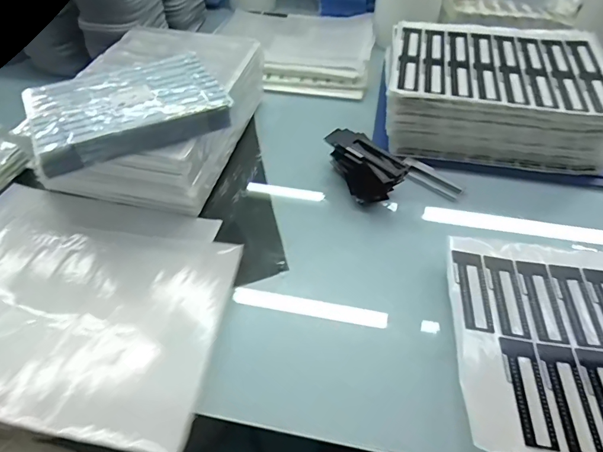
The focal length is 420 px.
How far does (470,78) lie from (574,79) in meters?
0.12

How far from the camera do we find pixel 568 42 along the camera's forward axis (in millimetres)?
583

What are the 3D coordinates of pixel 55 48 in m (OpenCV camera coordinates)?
(-0.392, -0.282, 0.663)

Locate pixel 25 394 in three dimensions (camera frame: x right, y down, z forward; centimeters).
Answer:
(-20.7, 12.7, 31.2)

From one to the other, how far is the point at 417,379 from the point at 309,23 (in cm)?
66.9

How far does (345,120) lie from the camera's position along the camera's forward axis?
658 mm

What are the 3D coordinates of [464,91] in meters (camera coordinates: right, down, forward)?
(0.200, -0.165, 0.510)

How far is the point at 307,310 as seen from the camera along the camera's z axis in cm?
40.3

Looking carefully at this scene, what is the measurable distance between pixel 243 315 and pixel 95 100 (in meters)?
0.26

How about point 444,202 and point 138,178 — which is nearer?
point 138,178

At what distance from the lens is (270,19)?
0.79 meters

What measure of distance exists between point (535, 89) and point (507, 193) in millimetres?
128

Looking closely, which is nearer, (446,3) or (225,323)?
(225,323)

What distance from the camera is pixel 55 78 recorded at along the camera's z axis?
70.3cm

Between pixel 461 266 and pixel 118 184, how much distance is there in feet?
1.22

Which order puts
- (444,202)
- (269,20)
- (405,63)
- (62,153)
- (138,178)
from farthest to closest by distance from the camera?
(269,20), (405,63), (444,202), (138,178), (62,153)

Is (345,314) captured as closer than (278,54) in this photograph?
Yes

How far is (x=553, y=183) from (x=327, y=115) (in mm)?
329

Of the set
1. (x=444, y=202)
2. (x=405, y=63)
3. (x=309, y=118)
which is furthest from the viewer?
(x=309, y=118)

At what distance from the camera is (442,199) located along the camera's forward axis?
0.50 metres

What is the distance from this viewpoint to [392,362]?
375mm

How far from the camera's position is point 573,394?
33.3 centimetres

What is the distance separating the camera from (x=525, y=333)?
0.37 m
